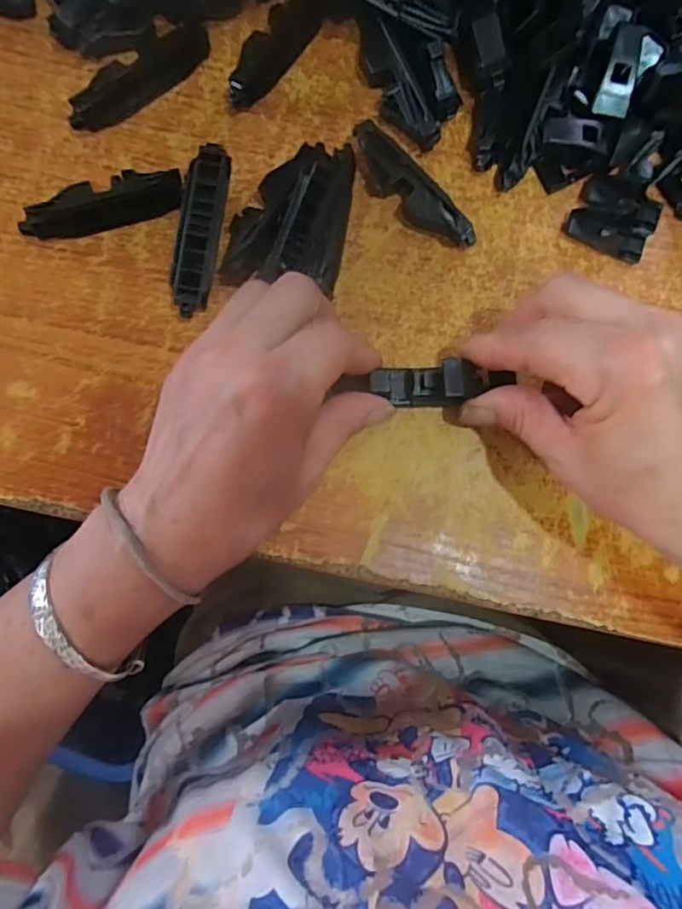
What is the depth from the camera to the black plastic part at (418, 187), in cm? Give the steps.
Edge pixels: (353, 129), (470, 246)
True size across the line of sight ≈ 8.4 cm
Apparent size = √((470 - 353)² + (246 - 129)²) = 165 px
Focal length ≈ 560 px
Depth = focal length × true size / apparent size = 560 × 8.4 / 165 = 28.5 cm
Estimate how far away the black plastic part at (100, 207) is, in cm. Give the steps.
Edge pixels: (18, 227), (183, 183)
True size across the line of sight ≈ 8.5 cm
Apparent size = √((183 - 18)² + (227 - 183)²) = 171 px
Depth = focal length × true size / apparent size = 560 × 8.5 / 171 = 27.8 cm
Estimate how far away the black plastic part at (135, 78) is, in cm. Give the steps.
Edge pixels: (68, 121), (208, 37)
True size across the line of sight ≈ 8.3 cm
Apparent size = √((208 - 68)² + (121 - 37)²) = 163 px
Depth = focal length × true size / apparent size = 560 × 8.3 / 163 = 28.5 cm
